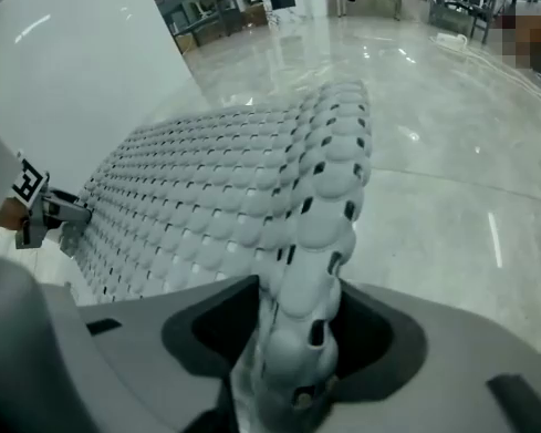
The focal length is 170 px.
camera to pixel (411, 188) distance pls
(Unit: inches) 4.6
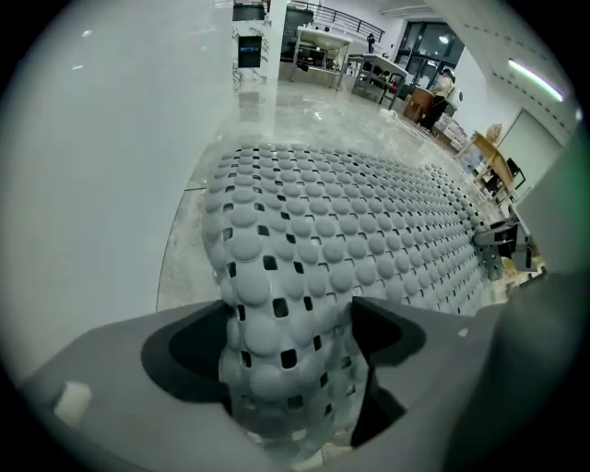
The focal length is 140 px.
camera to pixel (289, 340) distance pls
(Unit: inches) 2.8
